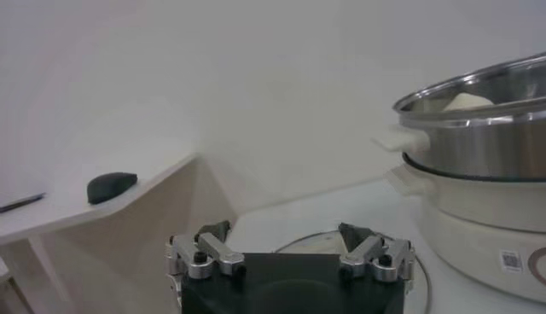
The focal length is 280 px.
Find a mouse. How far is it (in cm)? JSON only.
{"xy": [111, 185], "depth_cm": 51.5}
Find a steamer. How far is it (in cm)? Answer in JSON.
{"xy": [486, 145], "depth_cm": 27.2}
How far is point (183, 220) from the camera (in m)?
0.836
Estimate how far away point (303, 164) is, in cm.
73.2
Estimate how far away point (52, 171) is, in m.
0.855
